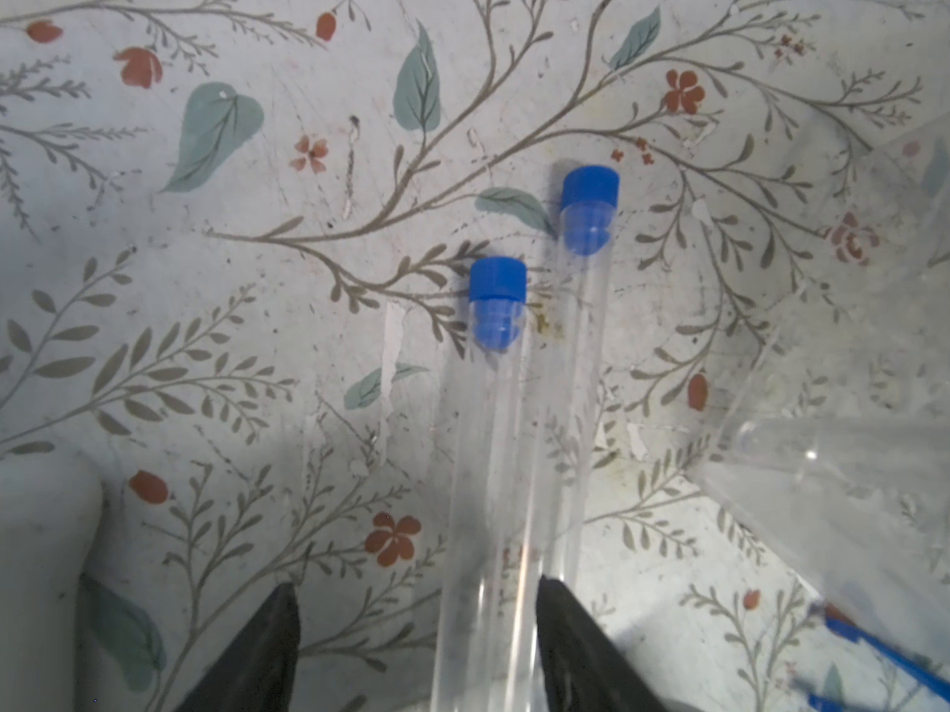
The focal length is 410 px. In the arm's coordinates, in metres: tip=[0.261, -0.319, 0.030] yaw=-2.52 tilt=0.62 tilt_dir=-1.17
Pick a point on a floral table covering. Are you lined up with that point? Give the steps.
Floral table covering: at (165, 213)
Going straight down, the gripper lands at: (404, 581)
Gap right in the image ≈ -0.064 m
Gap up in the image ≈ 0.090 m
Image right, in the arm's axes = (cos(yaw), sin(yaw)) = (cos(-2.52), sin(-2.52)) = (-0.813, -0.582)
Image up, in the arm's axes = (-sin(yaw), cos(yaw)) = (0.582, -0.813)
Move = gap right × image right + gap up × image up = -0.064 × (-0.813, -0.582) + 0.090 × (0.582, -0.813) = (0.104, -0.036) m
Target = tip + move = (0.261, -0.319) + (0.104, -0.036) = (0.365, -0.355) m
Length of the move = √(0.104² + (-0.036)²) = 0.110 m
Lined up (within 0.02 m)? 0.110 ≥ 0.02, so no
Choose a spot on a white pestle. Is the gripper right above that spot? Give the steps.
White pestle: at (26, 510)
Going straight down, the gripper lands at: (404, 581)
Gap right in the image ≈ -0.078 m
Gap up in the image ≈ 0.023 m
Image right, in the arm's axes = (cos(yaw), sin(yaw)) = (cos(-2.52), sin(-2.52)) = (-0.813, -0.582)
Image up, in the arm's axes = (-sin(yaw), cos(yaw)) = (0.582, -0.813)
Move = gap right × image right + gap up × image up = -0.078 × (-0.813, -0.582) + 0.023 × (0.582, -0.813) = (0.077, 0.027) m
Target = tip + move = (0.261, -0.319) + (0.077, 0.027) = (0.338, -0.292) m
Length of the move = √(0.077² + 0.027²) = 0.082 m
Lined up (within 0.02 m)? 0.082 ≥ 0.02, so no
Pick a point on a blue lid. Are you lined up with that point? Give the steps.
Blue lid: at (591, 182)
Going straight down, the gripper lands at: (404, 581)
Gap right in the image ≈ 0.049 m
Gap up in the image ≈ 0.100 m
Image right, in the arm's axes = (cos(yaw), sin(yaw)) = (cos(-2.52), sin(-2.52)) = (-0.813, -0.582)
Image up, in the arm's axes = (-sin(yaw), cos(yaw)) = (0.582, -0.813)
Move = gap right × image right + gap up × image up = 0.049 × (-0.813, -0.582) + 0.100 × (0.582, -0.813) = (0.018, -0.110) m
Target = tip + move = (0.261, -0.319) + (0.018, -0.110) = (0.279, -0.429) m
Length of the move = √(0.018² + (-0.110)²) = 0.111 m
Lined up (within 0.02 m)? 0.111 ≥ 0.02, so no
